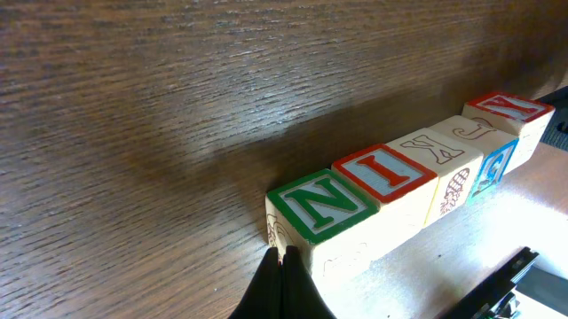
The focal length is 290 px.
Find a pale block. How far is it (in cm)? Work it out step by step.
Position in the image: (318, 209)
Edges: (319, 171), (327, 280)
Size in the image = √((327 - 319)² + (280 - 171)²) = 109 px
Real size ≈ 3.9 cm
Depth = focal length · real size / size in the image = 290 · 3.9 / 109 = 10.4 cm
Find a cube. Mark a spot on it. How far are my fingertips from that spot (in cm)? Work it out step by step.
Where the fingertips would meet: pixel (281, 262), depth ≈ 9.5 cm
Cube: pixel (393, 180), depth ≈ 10.5 cm
Forward = object depth - fingertip depth = 10.5 - 9.5 = 1.0 cm
Right of the fingertips ≈ 4.1 cm
Down from the fingertips ≈ -2.6 cm
Straight-line distance = √(forward² + right² + down²) = √(1.0² + 4.1² + (-2.6)²) = 5.0 cm
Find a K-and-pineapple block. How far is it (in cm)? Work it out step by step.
Position in the image: (446, 156)
Edges: (425, 128), (460, 205)
Size in the image = √((460 - 425)² + (205 - 128)²) = 85 px
Real size ≈ 3.8 cm
Depth = focal length · real size / size in the image = 290 · 3.8 / 85 = 13.0 cm
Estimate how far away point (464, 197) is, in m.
0.131
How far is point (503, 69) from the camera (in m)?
0.159
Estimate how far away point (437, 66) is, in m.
0.126
